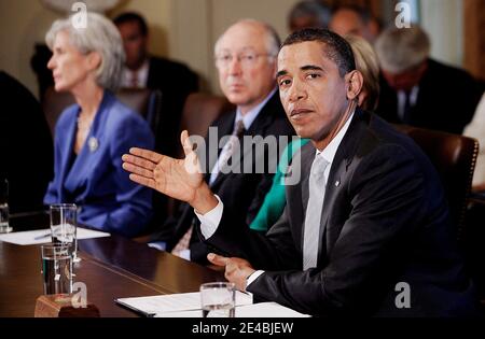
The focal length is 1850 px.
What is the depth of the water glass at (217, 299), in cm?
357.4
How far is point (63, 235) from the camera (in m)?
5.488
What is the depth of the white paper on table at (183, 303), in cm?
403.9
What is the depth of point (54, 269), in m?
4.180
